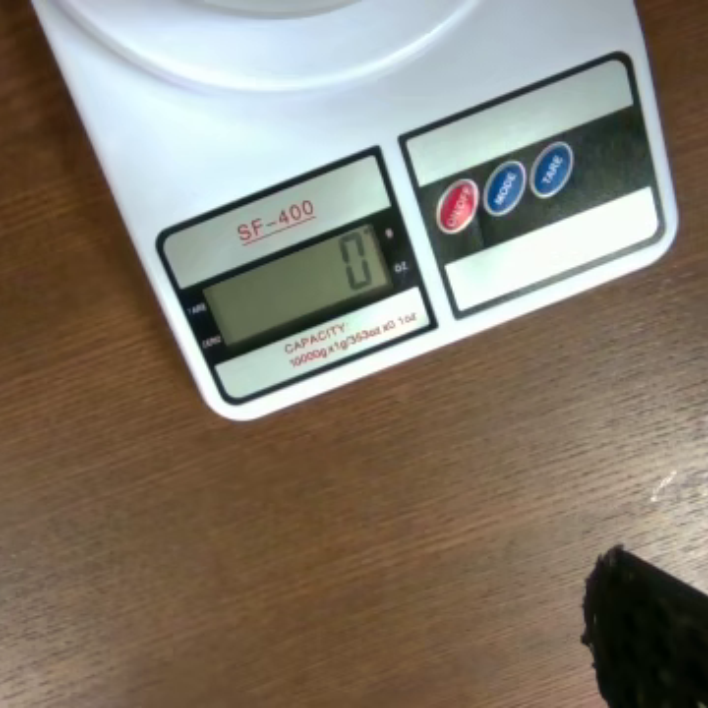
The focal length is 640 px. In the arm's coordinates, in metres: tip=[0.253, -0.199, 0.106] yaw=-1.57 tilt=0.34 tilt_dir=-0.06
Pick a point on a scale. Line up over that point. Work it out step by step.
Scale: at (384, 158)
Going straight down, the gripper lands at: (288, 418)
Error right in the image ≈ 0.026 m
Error up in the image ≈ 0.080 m
Image right, in the arm's axes = (cos(yaw), sin(yaw)) = (cos(-1.57), sin(-1.57)) = (0.001, -1.000)
Image up, in the arm's axes = (-sin(yaw), cos(yaw)) = (1.000, 0.001)
Move = error right × image right + error up × image up = 0.026 × (0.001, -1.000) + 0.080 × (1.000, 0.001) = (0.080, -0.026) m
Goal = tip + move = (0.253, -0.199) + (0.080, -0.026) = (0.333, -0.225) m
Distance to move = √(0.080² + (-0.026)²) = 0.084 m
Lined up before moving (within 0.02 m)? 0.084 ≥ 0.02, so no
